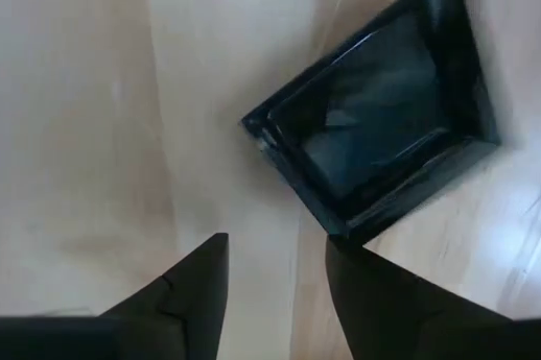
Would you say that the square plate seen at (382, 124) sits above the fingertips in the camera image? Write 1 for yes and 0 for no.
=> 1
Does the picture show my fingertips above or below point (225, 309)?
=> above
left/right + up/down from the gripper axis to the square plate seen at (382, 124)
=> 3.2 cm to the right, 3.8 cm up
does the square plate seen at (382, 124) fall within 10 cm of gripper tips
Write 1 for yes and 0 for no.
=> 1
